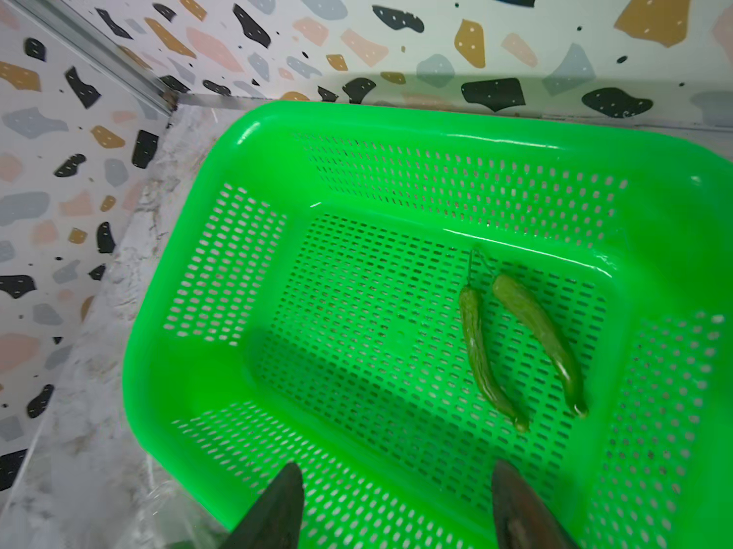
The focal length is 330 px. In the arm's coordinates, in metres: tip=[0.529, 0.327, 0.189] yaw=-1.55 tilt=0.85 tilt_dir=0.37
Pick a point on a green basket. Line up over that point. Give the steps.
Green basket: pixel (298, 356)
Where the gripper would land: (482, 438)
Error right in the image: about -0.168 m
Error up in the image: about 0.063 m
Image right, in the arm's axes = (cos(yaw), sin(yaw)) = (cos(-1.55), sin(-1.55)) = (0.021, -1.000)
Image up, in the arm's axes = (-sin(yaw), cos(yaw)) = (1.000, 0.021)
Move = error right * image right + error up * image up = -0.168 * (0.021, -1.000) + 0.063 * (1.000, 0.021) = (0.059, 0.169) m
Target = tip + move = (0.529, 0.327) + (0.059, 0.169) = (0.588, 0.496) m
Distance to move = sqrt(0.059^2 + 0.169^2) = 0.179 m
Lined up to begin with (within 0.02 m)? 0.179 >= 0.02, so no
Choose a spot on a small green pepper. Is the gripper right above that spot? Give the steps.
Small green pepper: pixel (513, 295)
Where the gripper would land: (482, 438)
Error right in the image: about 0.032 m
Error up in the image: about 0.094 m
Image right, in the arm's axes = (cos(yaw), sin(yaw)) = (cos(-1.55), sin(-1.55)) = (0.021, -1.000)
Image up, in the arm's axes = (-sin(yaw), cos(yaw)) = (1.000, 0.021)
Move = error right * image right + error up * image up = 0.032 * (0.021, -1.000) + 0.094 * (1.000, 0.021) = (0.095, -0.030) m
Target = tip + move = (0.529, 0.327) + (0.095, -0.030) = (0.624, 0.297) m
Distance to move = sqrt(0.095^2 + (-0.030)^2) = 0.100 m
Lined up (within 0.02 m)? 0.100 >= 0.02, so no
